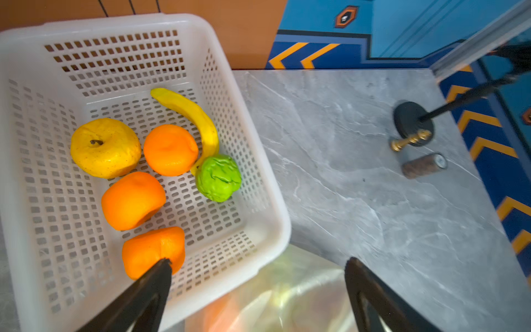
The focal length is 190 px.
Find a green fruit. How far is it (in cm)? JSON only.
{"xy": [218, 178], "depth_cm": 26.4}
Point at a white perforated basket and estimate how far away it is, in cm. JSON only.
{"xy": [82, 70], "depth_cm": 27.2}
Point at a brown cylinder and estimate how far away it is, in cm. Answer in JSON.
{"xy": [432, 163], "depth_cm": 38.6}
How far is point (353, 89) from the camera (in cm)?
47.7
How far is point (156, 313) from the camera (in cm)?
8.2
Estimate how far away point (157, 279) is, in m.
0.083
